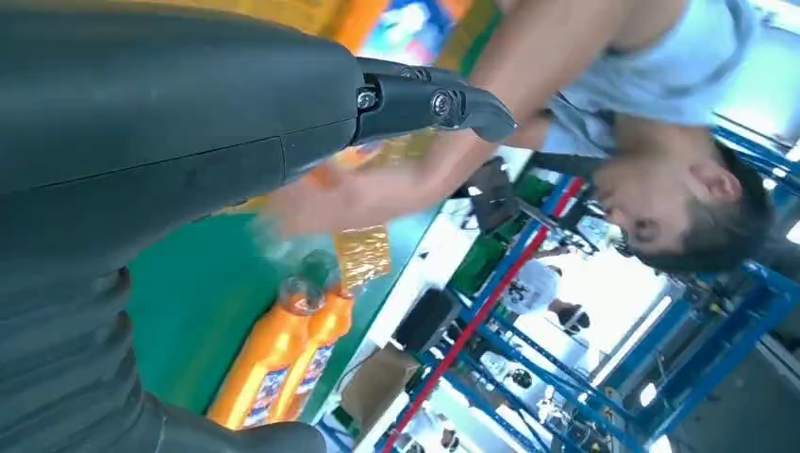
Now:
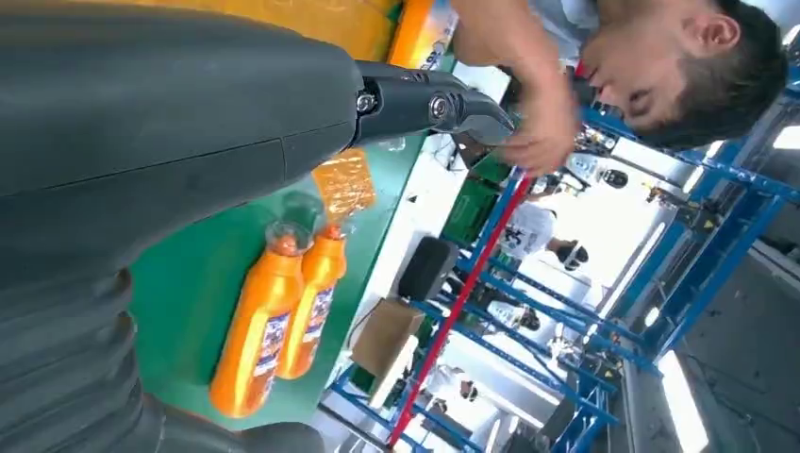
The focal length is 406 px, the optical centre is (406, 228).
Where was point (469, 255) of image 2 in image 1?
[470, 304]
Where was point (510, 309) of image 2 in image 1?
[504, 362]
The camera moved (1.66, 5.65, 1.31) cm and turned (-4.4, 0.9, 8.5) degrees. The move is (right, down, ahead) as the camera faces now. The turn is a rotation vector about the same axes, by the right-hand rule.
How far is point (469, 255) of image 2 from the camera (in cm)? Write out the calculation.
In image 1: (470, 304)
Lens distortion: small
With the camera's turn undone = (470, 304) rotated by (4.4, -0.9, -8.5) degrees = (471, 262)
Parallax in y = 262 − 255 = 7 px, too small to triangulate
Depth ≈ 260.0 cm
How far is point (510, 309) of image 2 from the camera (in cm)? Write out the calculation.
In image 1: (504, 362)
Lens distortion: small
With the camera's turn undone = (504, 362) rotated by (4.4, -0.9, -8.5) degrees = (511, 313)
Parallax in y = 313 − 309 = 4 px, too small to triangulate
Depth ≈ 413.5 cm
